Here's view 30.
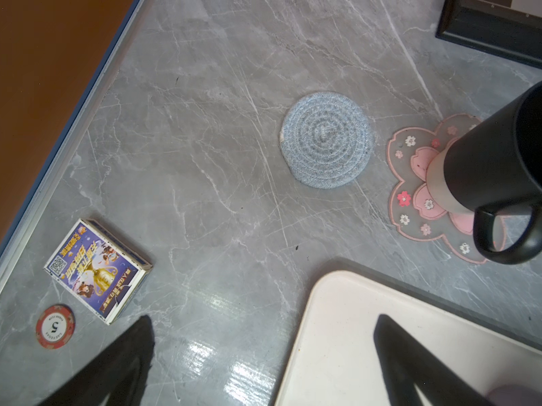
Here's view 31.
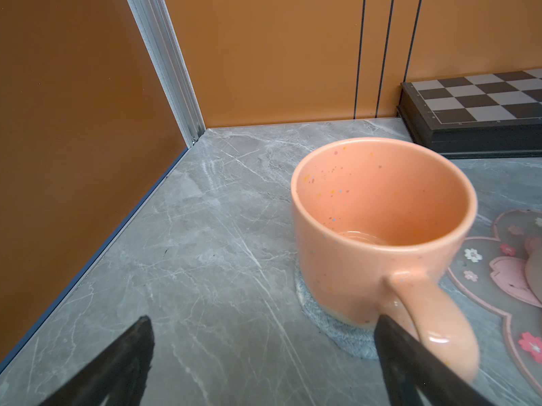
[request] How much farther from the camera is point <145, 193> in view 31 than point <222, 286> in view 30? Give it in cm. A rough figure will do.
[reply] 16
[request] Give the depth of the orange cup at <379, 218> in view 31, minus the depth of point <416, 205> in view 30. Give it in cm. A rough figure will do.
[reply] -7
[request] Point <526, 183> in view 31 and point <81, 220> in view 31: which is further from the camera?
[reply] point <81, 220> in view 31
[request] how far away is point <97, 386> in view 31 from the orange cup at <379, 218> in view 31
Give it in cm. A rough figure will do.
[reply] 19
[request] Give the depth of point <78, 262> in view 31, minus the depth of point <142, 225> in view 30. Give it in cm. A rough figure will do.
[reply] 5
